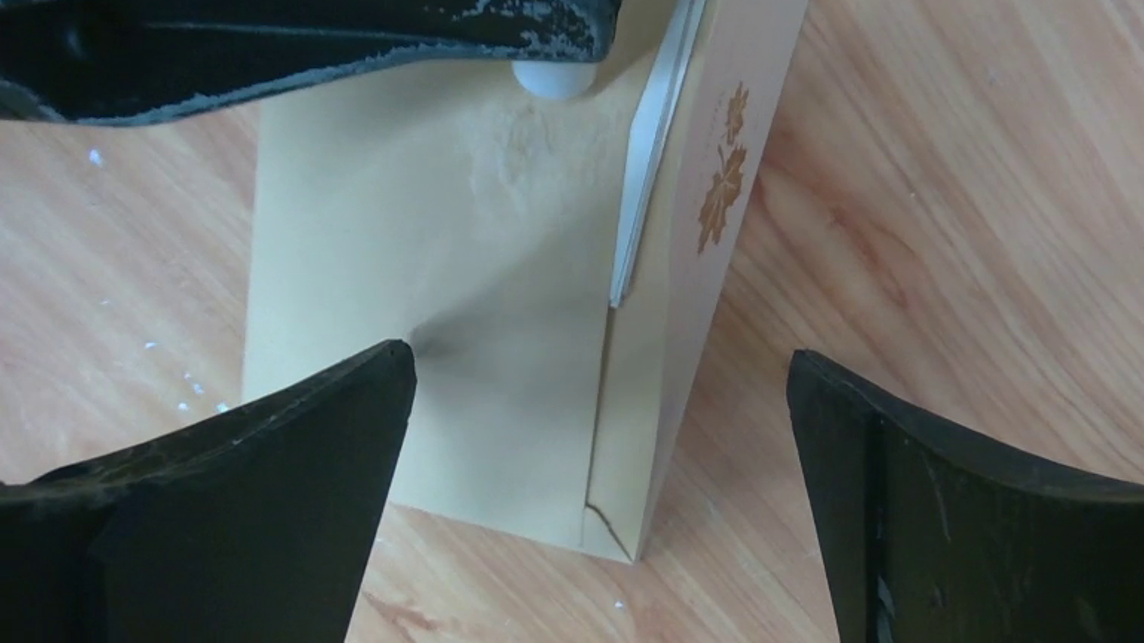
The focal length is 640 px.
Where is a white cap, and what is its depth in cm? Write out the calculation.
Location: (553, 79)
Opposite edges: (517, 79), (594, 82)
Size in the image = √((594 − 517)² + (82 − 79)²) = 77 px
Actual size ≈ 1.5 cm
Distance = focal length × actual size ÷ size in the image = 640 × 1.5 ÷ 77 = 12.5 cm
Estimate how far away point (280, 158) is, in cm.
14.7
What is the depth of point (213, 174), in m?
0.15
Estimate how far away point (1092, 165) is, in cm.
13.5
